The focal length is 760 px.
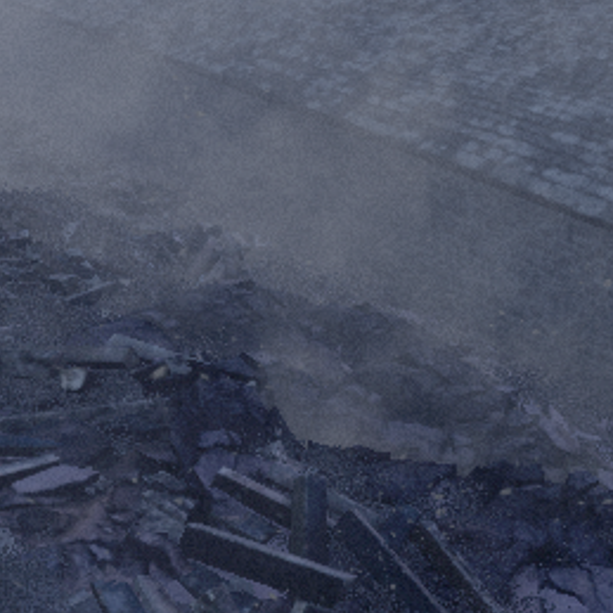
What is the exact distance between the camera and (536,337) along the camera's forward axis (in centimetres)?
1203

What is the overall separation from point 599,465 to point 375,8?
46.3ft

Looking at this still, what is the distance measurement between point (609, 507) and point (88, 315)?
666 cm

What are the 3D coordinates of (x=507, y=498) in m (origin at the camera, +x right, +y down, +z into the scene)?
(2.00, 1.90, 7.13)

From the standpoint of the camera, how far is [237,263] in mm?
14107

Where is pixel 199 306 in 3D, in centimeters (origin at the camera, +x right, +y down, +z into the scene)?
(-123, 4, 1016)

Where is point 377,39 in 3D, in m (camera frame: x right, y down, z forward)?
(1.77, -6.00, 17.77)

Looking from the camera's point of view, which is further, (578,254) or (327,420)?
(578,254)

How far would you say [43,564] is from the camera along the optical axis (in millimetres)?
5922

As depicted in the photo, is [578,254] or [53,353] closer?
[53,353]

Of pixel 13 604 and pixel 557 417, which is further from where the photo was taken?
pixel 557 417

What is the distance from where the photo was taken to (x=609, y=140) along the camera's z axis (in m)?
11.9

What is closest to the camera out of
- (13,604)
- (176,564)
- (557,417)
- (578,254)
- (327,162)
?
(13,604)

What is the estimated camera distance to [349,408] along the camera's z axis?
8454 mm

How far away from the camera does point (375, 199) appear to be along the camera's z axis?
15.4 m

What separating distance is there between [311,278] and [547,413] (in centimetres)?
586

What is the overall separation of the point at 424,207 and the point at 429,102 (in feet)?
7.49

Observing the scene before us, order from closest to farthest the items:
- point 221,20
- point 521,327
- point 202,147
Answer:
point 521,327
point 202,147
point 221,20

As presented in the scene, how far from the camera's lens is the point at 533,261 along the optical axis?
1207 centimetres

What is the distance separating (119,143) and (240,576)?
68.5 ft

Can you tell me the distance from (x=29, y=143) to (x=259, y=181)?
5.48 meters

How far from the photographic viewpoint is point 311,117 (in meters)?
16.8

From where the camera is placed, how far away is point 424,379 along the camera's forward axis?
9165 millimetres
